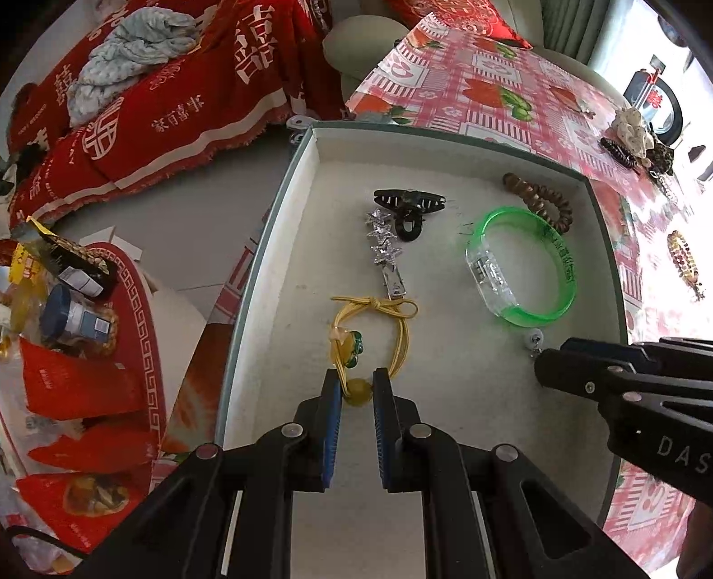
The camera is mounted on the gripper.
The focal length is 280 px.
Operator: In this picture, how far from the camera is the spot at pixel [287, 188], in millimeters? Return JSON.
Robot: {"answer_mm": 150}
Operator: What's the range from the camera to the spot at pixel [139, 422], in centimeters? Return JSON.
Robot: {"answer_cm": 29.7}
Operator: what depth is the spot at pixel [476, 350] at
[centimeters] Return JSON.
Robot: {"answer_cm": 13.7}
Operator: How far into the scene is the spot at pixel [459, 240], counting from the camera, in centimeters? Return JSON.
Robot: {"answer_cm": 16.2}
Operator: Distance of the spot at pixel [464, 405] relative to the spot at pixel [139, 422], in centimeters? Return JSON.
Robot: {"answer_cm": 45.2}
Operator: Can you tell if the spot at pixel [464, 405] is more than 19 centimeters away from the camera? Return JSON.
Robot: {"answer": false}
